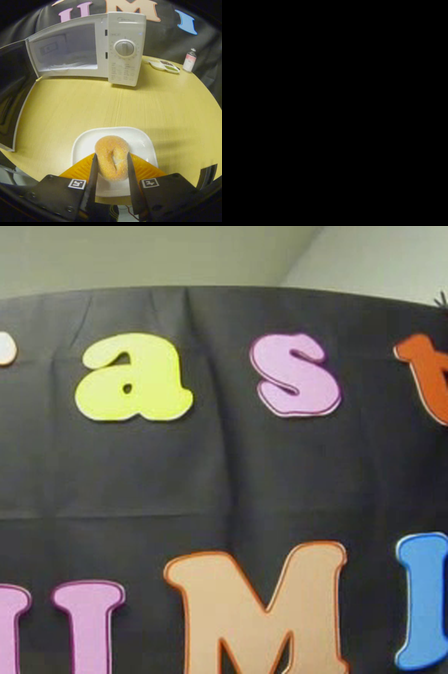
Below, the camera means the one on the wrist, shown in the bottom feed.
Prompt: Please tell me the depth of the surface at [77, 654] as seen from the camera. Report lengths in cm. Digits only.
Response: 68.8

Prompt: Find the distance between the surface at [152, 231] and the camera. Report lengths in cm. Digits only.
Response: 216.0

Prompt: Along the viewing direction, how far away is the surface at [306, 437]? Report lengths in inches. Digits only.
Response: 37.9

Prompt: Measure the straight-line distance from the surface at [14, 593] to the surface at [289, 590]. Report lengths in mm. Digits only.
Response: 468

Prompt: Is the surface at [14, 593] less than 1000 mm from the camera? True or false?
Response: true

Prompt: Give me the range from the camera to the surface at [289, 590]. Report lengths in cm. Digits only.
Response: 80.9

